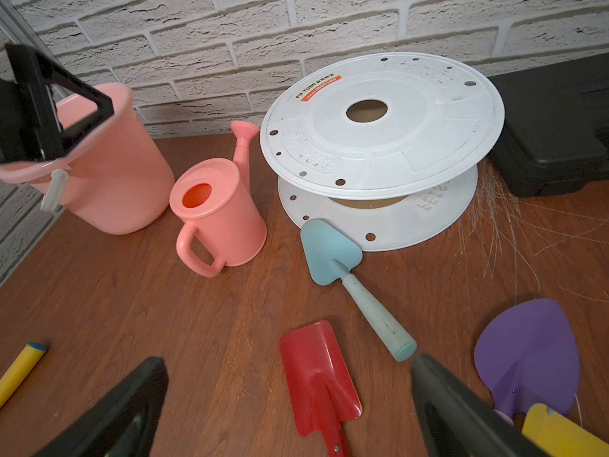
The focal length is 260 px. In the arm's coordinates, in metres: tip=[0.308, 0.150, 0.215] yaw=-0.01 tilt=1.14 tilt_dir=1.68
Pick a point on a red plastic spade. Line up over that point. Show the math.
Red plastic spade: pixel (317, 379)
Spot straight below the gripper: (344, 413)
Error right in the picture ≈ -0.024 m
Error up in the picture ≈ 0.028 m
Picture right, in the arm's axes = (cos(yaw), sin(yaw)) = (cos(-0.01), sin(-0.01)) = (1.000, -0.010)
Picture up, in the arm's axes = (-sin(yaw), cos(yaw)) = (0.010, 1.000)
Move = error right * picture right + error up * picture up = -0.024 * (1.000, -0.010) + 0.028 * (0.010, 1.000) = (-0.024, 0.028) m
New position = tip + move = (0.308, 0.150) + (-0.024, 0.028) = (0.284, 0.178) m
Distance to move = sqrt((-0.024)^2 + 0.028^2) = 0.037 m
Lined up to begin with (within 0.02 m)? 0.037 >= 0.02, so no
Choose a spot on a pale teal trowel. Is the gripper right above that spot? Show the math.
Pale teal trowel: pixel (330, 253)
Spot straight below the gripper: (344, 413)
Error right in the picture ≈ 0.002 m
Error up in the picture ≈ 0.165 m
Picture right, in the arm's axes = (cos(yaw), sin(yaw)) = (cos(-0.01), sin(-0.01)) = (1.000, -0.010)
Picture up, in the arm's axes = (-sin(yaw), cos(yaw)) = (0.010, 1.000)
Move = error right * picture right + error up * picture up = 0.002 * (1.000, -0.010) + 0.165 * (0.010, 1.000) = (0.004, 0.165) m
New position = tip + move = (0.308, 0.150) + (0.004, 0.165) = (0.312, 0.315) m
Distance to move = sqrt(0.004^2 + 0.165^2) = 0.165 m
Lined up (within 0.02 m)? 0.165 >= 0.02, so no
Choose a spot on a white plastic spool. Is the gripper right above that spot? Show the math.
White plastic spool: pixel (410, 130)
Spot straight below the gripper: (344, 413)
Error right in the picture ≈ 0.119 m
Error up in the picture ≈ 0.255 m
Picture right, in the arm's axes = (cos(yaw), sin(yaw)) = (cos(-0.01), sin(-0.01)) = (1.000, -0.010)
Picture up, in the arm's axes = (-sin(yaw), cos(yaw)) = (0.010, 1.000)
Move = error right * picture right + error up * picture up = 0.119 * (1.000, -0.010) + 0.255 * (0.010, 1.000) = (0.122, 0.254) m
New position = tip + move = (0.308, 0.150) + (0.122, 0.254) = (0.430, 0.404) m
Distance to move = sqrt(0.122^2 + 0.254^2) = 0.282 m
Lined up (within 0.02 m)? 0.282 >= 0.02, so no
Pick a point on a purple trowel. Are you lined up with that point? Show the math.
Purple trowel: pixel (529, 348)
Spot straight below the gripper: (344, 413)
Error right in the picture ≈ 0.179 m
Error up in the picture ≈ 0.046 m
Picture right, in the arm's axes = (cos(yaw), sin(yaw)) = (cos(-0.01), sin(-0.01)) = (1.000, -0.010)
Picture up, in the arm's axes = (-sin(yaw), cos(yaw)) = (0.010, 1.000)
Move = error right * picture right + error up * picture up = 0.179 * (1.000, -0.010) + 0.046 * (0.010, 1.000) = (0.179, 0.044) m
New position = tip + move = (0.308, 0.150) + (0.179, 0.044) = (0.487, 0.194) m
Distance to move = sqrt(0.179^2 + 0.044^2) = 0.184 m
Lined up (within 0.02 m)? 0.184 >= 0.02, so no
